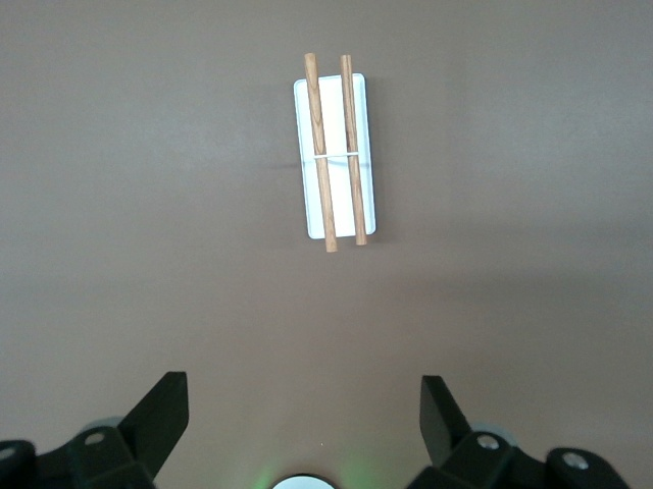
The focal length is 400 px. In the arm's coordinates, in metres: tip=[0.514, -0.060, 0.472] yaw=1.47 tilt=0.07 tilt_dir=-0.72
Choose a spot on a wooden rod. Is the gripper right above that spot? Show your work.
Wooden rod: pixel (345, 60)
Going straight down, the gripper lands at: (335, 245)
Gap right in the image ≈ 0.020 m
Gap up in the image ≈ 0.246 m
Image right, in the arm's axes = (cos(yaw), sin(yaw)) = (cos(1.47), sin(1.47)) = (0.101, 0.995)
Image up, in the arm's axes = (-sin(yaw), cos(yaw)) = (-0.995, 0.101)
Move = gap right × image right + gap up × image up = 0.020 × (0.101, 0.995) + 0.246 × (-0.995, 0.101) = (-0.243, 0.045) m
Goal = tip + move = (0.514, -0.060) + (-0.243, 0.045) = (0.271, -0.015) m
Length of the move = √((-0.243)² + 0.045²) = 0.247 m
Lined up (within 0.02 m)? 0.247 ≥ 0.02, so no
